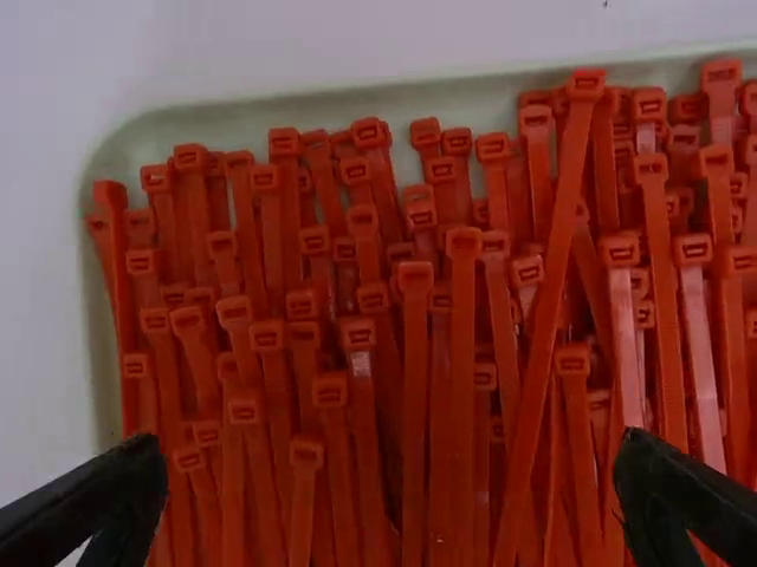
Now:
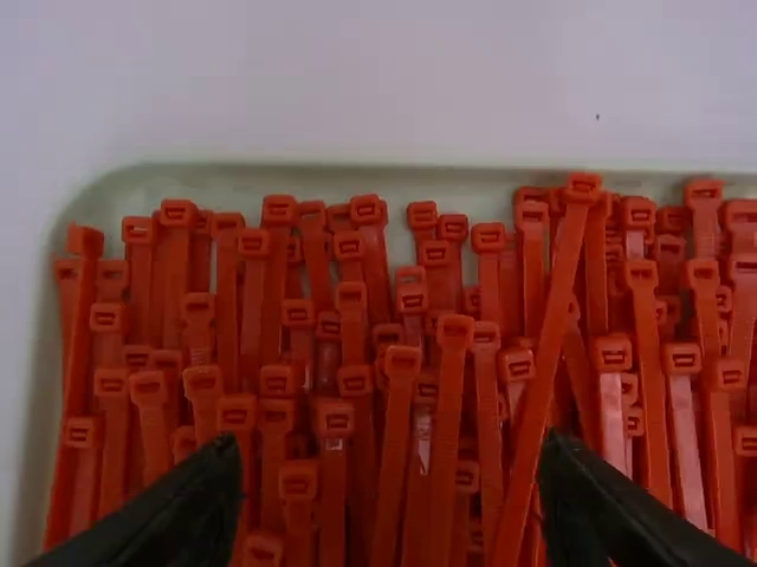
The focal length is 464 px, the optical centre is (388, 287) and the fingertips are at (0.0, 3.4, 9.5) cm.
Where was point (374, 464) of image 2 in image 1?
[398, 372]
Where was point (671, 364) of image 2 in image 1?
[681, 256]
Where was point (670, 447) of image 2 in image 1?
[681, 336]
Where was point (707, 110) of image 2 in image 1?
out of view
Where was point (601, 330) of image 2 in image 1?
[612, 228]
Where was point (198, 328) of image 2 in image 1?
[224, 265]
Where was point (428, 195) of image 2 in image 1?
[430, 111]
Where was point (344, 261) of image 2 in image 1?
[353, 186]
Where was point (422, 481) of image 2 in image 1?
[444, 383]
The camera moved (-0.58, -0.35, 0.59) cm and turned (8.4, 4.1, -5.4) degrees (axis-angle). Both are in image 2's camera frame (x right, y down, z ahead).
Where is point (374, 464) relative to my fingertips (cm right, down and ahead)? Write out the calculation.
Match in image 1: (398, 372)
Lens distortion: small
With the camera's turn undone = (398, 372) rotated by (-8.4, -4.1, 5.4) degrees = (353, 444)
Shift in x = 353 - 374 = -21 px
Pixels from centre = 353 - 388 = -35 px
Depth = (focal length · move right - pixels from centre · move ahead) / shift = (464 · (-0.58) - (-35) · 0.59) / (-21) = (-269.12 - (-20.65)) / (-21) = -248.47 / (-21) = 11.8 cm
Right of the camera = (x - centre x) · depth / focal length = (374 - 388) · 11.8 / 464 = -0.4 cm
Down from the camera = (y - centre y) · depth / focal length = (464 - 287) · 11.8 / 464 = 4.5 cm
From the fingertips = (right, down, depth) - fingertips = (-0.4, 4.5, 11.8) - (0.0, 3.4, 9.5) = (-0.4, 1.1, 2.3) cm
Between the fingers? no
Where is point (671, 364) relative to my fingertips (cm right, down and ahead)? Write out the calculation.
Match in image 1: (681, 256)
Lens distortion: small
With the camera's turn undone = (681, 256) rotated by (-8.4, -4.1, 5.4) degrees = (636, 349)
Shift in x = 636 - 671 = -35 px
Pixels from centre = 636 - 388 = 248 px
Depth = (focal length · move right - pixels from centre · move ahead) / shift = (464 · (-0.58) - 248 · 0.59) / (-35) = (-269.12 - 146.32) / (-35) = -415.44 / (-35) = 11.9 cm
Right of the camera = (x - centre x) · depth / focal length = (671 - 388) · 11.9 / 464 = 7.3 cm
Down from the camera = (y - centre y) · depth / focal length = (364 - 287) · 11.9 / 464 = 2.0 cm
From the fingertips = (right, down, depth) - fingertips = (7.3, 2.0, 11.9) - (0.0, 3.4, 9.5) = (7.3, -1.4, 2.4) cm
Between the fingers? no
